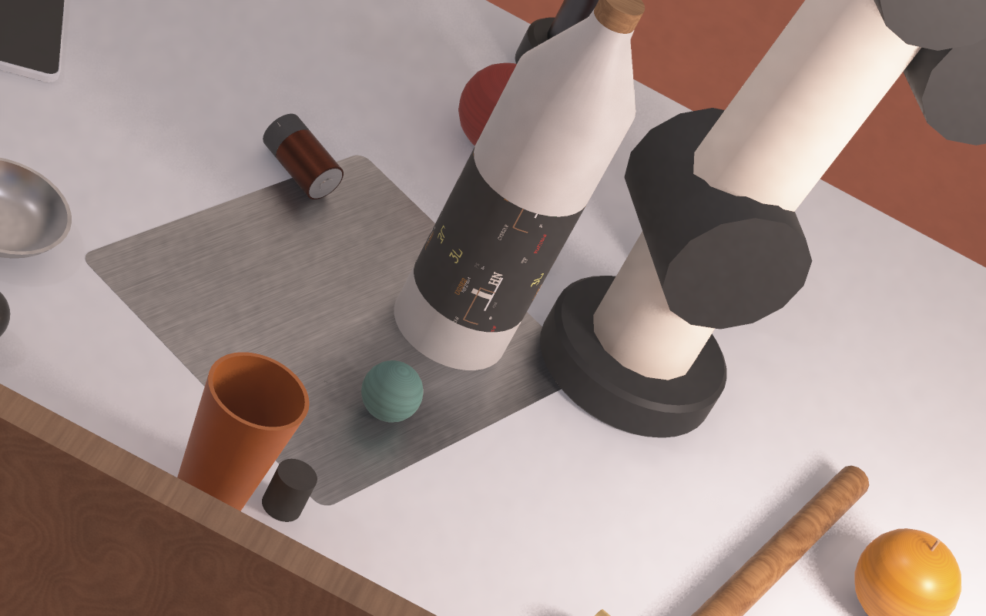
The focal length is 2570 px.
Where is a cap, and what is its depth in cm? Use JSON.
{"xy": [289, 490], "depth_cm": 165.7}
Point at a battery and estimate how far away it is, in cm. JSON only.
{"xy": [303, 156], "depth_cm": 191.6}
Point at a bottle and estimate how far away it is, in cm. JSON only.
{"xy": [522, 190], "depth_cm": 174.9}
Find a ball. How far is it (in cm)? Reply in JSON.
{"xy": [392, 391], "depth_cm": 175.5}
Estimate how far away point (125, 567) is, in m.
1.236
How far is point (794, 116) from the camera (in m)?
1.728
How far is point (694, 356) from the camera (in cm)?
188.2
